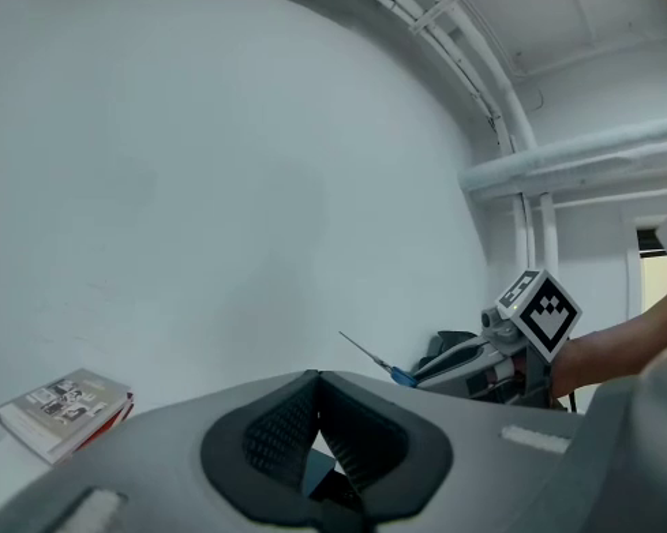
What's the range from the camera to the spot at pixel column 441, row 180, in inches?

Roughly 44.6 inches.

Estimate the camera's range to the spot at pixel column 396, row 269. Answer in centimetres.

That's 86.0 centimetres.

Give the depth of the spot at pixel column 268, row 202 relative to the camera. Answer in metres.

0.580 metres from the camera.

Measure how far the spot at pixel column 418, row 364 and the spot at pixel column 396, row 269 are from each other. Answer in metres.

About 0.506 metres apart.

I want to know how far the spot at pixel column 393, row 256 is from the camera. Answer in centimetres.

Maybe 85.5 centimetres.

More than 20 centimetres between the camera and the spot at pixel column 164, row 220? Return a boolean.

True

